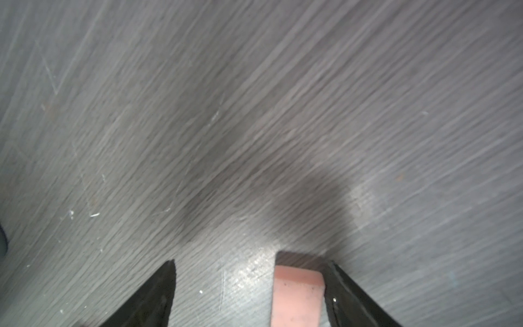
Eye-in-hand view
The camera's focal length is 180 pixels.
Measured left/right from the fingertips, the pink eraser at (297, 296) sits 2.0 cm to the right.
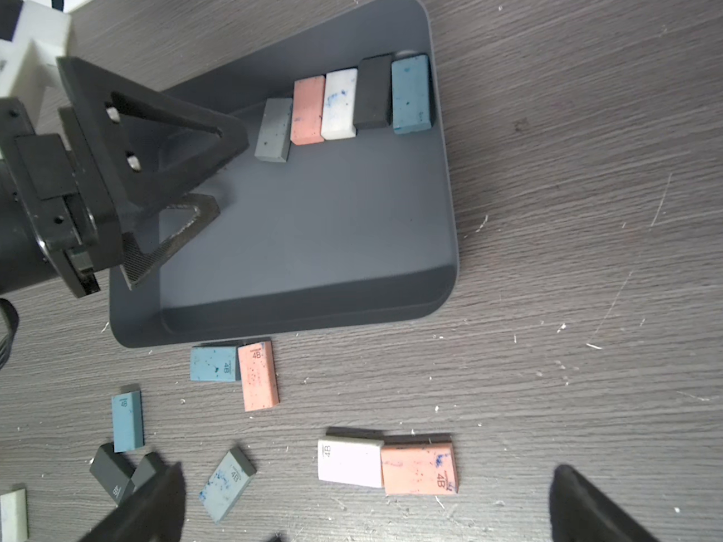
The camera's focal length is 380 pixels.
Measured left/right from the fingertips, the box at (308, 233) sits 5.4 cm to the left.
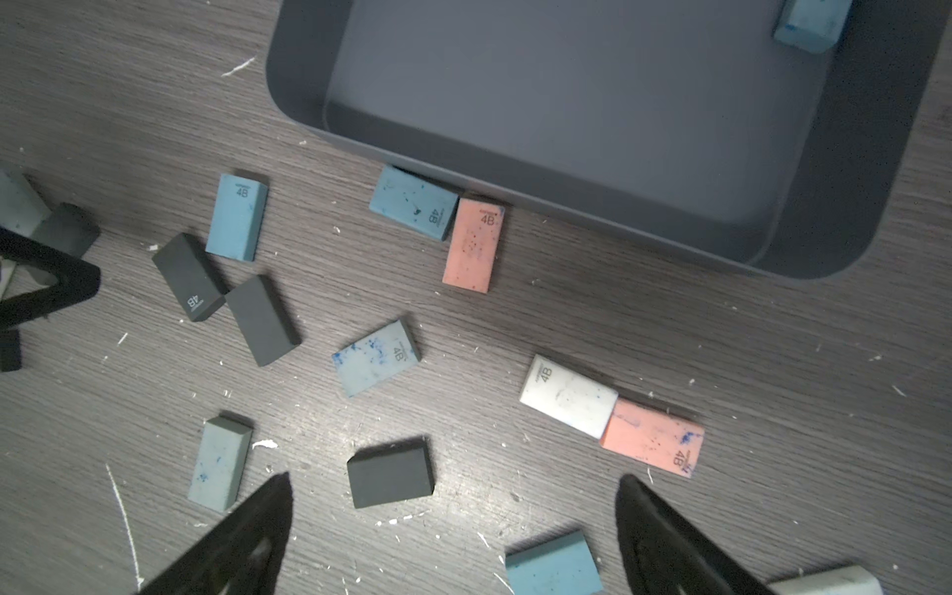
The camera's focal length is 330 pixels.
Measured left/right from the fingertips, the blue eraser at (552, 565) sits 4.6 cm to the right.
